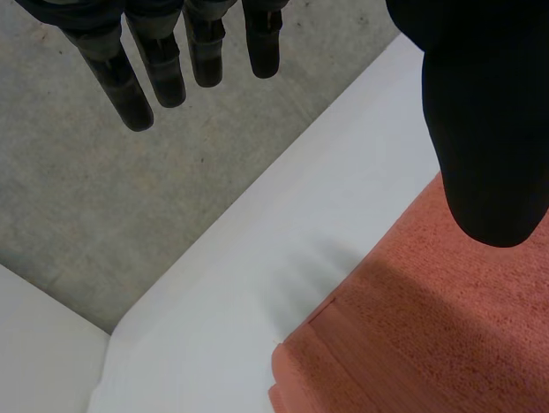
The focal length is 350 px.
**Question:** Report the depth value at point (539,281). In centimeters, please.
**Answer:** 18.1 cm from the camera.

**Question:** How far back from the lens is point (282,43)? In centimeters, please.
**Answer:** The depth is 64.8 cm.

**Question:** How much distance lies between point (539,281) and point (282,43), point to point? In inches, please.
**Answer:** Roughly 23.3 in in a straight line.

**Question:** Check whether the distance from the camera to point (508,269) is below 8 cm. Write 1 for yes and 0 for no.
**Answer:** 0

